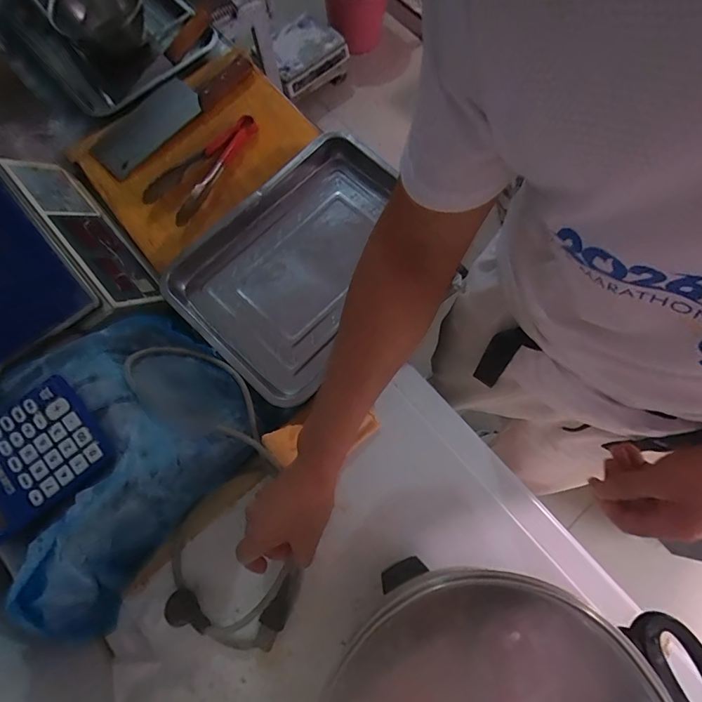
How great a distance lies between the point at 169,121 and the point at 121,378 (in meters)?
0.573

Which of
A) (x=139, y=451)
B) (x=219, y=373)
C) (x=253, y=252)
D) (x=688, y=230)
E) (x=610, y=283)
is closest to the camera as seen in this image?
(x=688, y=230)

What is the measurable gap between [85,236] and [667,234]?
0.709 meters

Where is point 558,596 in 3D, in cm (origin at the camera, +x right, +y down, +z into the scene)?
(17.6, 20.8, 34.9)

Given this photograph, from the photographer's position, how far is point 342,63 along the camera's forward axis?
2.002 meters

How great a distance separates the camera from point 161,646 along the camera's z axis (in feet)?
1.632

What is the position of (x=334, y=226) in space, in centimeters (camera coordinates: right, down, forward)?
(-2.7, -20.6, 68.4)

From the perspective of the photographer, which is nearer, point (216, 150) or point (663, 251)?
point (663, 251)

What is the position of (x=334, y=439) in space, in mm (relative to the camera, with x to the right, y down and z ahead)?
(-18, 95, 440)

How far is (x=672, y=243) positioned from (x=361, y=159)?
22.12 inches

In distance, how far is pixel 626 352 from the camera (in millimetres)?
344

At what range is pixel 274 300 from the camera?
2.091ft

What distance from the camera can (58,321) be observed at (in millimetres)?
575

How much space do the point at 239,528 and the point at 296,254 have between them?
16.23 inches

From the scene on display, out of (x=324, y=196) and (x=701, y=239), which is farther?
(x=324, y=196)

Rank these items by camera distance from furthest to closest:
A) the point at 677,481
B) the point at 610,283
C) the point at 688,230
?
the point at 677,481 → the point at 610,283 → the point at 688,230

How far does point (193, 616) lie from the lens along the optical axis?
48.8 cm

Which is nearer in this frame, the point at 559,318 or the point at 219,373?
the point at 559,318

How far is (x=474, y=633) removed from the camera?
1.296 feet

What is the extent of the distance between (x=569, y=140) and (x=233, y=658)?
619mm

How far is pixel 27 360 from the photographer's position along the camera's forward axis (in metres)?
0.497

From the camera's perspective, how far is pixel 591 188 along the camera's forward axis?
0.229 meters

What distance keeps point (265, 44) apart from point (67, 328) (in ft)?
4.978
